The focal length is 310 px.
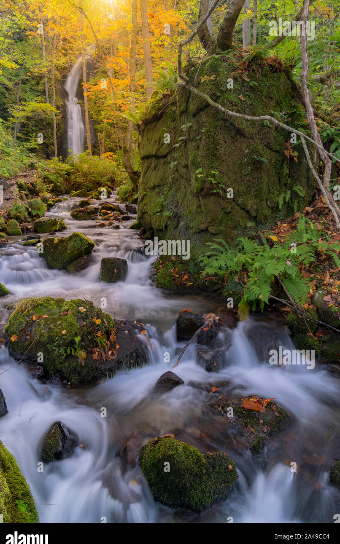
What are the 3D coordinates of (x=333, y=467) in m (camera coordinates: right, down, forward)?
(1.83, 2.20, 3.51)

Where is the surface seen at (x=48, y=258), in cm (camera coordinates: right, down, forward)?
(-341, -38, 861)

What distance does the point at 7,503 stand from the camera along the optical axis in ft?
7.03

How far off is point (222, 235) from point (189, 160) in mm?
2088

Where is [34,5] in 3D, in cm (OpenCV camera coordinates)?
(-698, -1372, 1562)

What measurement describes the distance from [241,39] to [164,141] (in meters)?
22.4

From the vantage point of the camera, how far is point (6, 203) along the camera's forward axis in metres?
12.4

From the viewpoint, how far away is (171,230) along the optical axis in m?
8.46

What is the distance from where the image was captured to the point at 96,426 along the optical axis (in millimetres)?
4322

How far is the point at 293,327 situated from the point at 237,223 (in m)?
2.66

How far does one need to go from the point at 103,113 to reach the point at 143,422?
25191mm

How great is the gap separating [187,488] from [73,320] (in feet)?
9.98

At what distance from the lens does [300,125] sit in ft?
22.9

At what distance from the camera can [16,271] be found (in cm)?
805

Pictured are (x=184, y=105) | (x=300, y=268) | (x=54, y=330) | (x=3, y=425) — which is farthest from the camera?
(x=184, y=105)

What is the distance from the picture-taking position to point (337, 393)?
470cm

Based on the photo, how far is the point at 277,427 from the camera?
13.1 ft

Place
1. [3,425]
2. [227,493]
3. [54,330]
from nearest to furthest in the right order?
1. [227,493]
2. [3,425]
3. [54,330]

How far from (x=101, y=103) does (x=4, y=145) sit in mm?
11540

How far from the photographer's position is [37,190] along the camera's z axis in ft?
50.1

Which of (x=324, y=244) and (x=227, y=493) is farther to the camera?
(x=324, y=244)

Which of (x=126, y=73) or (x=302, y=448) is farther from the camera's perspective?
(x=126, y=73)

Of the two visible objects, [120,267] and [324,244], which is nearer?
[324,244]
